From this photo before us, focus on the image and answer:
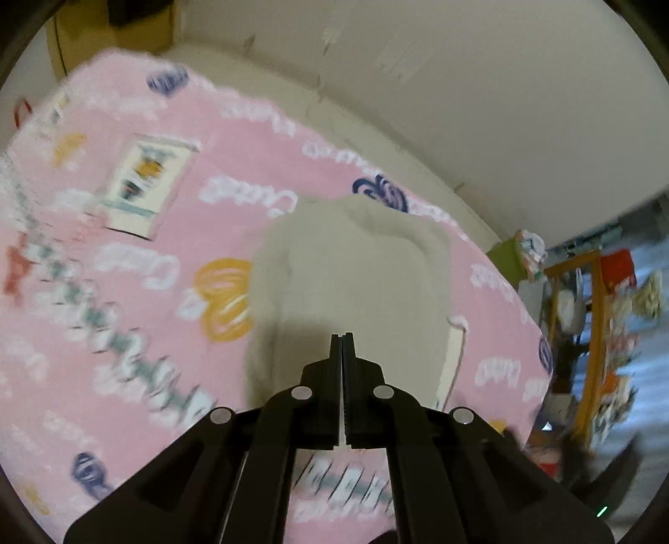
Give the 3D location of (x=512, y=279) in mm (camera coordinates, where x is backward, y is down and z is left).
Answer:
(-982, 4, -806)

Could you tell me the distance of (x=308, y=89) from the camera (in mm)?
1127

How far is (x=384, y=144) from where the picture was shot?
1172mm

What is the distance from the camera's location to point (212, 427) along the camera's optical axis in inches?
2.41

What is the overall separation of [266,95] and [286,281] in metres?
1.193

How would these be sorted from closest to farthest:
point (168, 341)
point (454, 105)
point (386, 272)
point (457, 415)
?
point (457, 415), point (168, 341), point (386, 272), point (454, 105)

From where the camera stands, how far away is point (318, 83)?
3.552ft

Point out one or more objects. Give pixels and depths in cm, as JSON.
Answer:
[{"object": "pink sheet", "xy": [126, 260], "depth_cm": 26.7}, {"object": "folded garment", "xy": [351, 285], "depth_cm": 35.3}]

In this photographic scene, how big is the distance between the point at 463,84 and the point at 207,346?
1229 millimetres

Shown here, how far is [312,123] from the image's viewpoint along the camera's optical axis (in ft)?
3.496

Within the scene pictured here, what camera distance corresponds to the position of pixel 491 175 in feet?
3.424

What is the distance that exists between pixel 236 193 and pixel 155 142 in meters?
0.192

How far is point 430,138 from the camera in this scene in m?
1.078

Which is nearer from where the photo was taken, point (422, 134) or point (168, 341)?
point (168, 341)

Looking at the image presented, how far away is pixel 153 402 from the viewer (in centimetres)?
23.8

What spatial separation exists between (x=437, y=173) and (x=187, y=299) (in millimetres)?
1318

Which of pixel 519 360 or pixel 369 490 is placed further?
pixel 519 360

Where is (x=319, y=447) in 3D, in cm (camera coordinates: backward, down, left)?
(-6.6, 5.1, 0.5)
